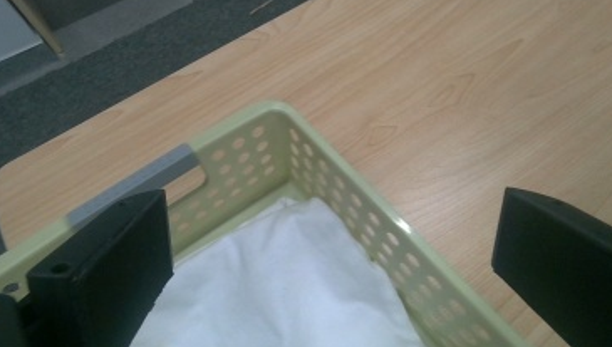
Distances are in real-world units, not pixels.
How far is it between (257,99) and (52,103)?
1114 millimetres

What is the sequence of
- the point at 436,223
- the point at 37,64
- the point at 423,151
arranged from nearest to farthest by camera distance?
the point at 436,223 → the point at 423,151 → the point at 37,64

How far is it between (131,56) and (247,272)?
1.23 meters

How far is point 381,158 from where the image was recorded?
306 mm

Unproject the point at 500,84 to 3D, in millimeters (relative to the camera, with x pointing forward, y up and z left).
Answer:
(341, 81, -178)

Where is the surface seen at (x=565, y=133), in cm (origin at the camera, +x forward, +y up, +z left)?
(31.3, 3.4, -21.8)

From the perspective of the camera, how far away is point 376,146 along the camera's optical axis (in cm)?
31.2

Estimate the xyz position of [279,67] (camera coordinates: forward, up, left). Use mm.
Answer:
(362, 104, 27)

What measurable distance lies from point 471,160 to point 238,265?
0.670 ft

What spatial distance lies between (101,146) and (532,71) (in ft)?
1.32

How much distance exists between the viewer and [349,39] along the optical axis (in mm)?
378

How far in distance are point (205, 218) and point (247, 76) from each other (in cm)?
16.1

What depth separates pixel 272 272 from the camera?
23.4cm

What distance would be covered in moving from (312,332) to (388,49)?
0.915ft

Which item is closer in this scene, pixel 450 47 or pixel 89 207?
pixel 89 207

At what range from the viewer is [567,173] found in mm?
294

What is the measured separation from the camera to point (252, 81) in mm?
354

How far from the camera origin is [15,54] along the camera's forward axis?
3.801 feet

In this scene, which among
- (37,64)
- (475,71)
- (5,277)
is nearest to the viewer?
(5,277)

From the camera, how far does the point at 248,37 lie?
0.39 m

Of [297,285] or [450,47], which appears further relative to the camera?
[450,47]

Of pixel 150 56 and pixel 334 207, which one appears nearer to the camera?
pixel 334 207

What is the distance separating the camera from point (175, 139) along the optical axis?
0.32 meters
